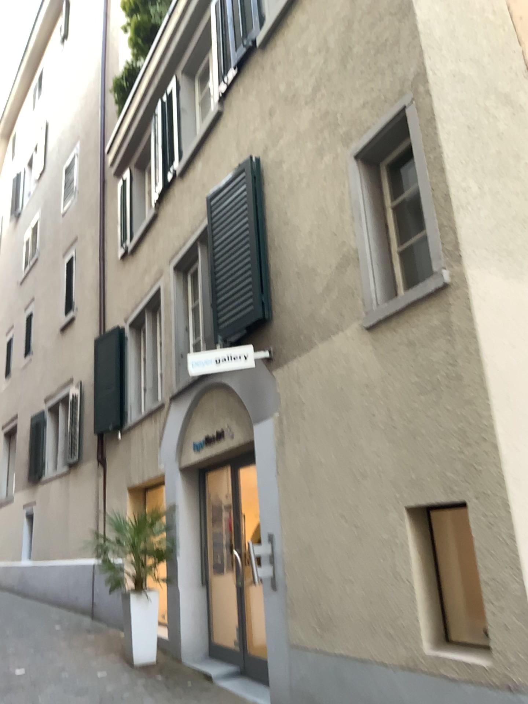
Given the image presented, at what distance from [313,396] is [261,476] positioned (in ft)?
3.15

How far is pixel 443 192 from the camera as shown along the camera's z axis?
3266 mm

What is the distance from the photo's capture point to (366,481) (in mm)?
3650

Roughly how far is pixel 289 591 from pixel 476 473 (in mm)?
2101

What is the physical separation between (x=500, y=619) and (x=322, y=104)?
3624 mm

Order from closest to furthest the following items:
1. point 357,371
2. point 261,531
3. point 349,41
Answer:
point 357,371, point 349,41, point 261,531

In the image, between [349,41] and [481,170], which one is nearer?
[481,170]

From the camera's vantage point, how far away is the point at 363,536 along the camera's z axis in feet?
11.9

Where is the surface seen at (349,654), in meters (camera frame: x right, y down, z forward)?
(0.51, 1.86, 3.62)

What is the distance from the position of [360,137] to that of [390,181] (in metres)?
0.41

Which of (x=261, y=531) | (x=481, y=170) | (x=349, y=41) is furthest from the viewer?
(x=261, y=531)

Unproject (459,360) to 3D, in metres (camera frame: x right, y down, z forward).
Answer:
(1.00, 0.05, 3.06)

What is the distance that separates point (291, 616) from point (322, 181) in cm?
320

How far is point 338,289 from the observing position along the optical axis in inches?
162

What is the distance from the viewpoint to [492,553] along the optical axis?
276 centimetres

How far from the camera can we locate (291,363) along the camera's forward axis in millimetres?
4590

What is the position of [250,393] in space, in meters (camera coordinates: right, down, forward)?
(-0.12, 0.36, 4.92)

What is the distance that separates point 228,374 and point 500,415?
2.58m

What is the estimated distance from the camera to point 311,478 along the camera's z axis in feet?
13.8

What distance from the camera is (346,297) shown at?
4.02 metres

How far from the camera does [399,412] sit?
3.45 meters
